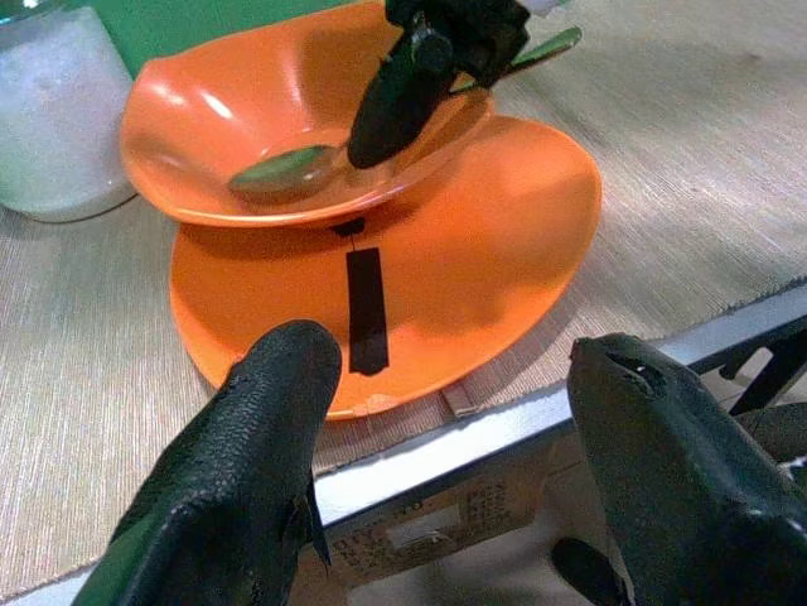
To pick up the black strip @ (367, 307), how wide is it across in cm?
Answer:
1.6 cm.
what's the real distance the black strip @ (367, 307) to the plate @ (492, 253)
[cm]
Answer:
6.6 cm.
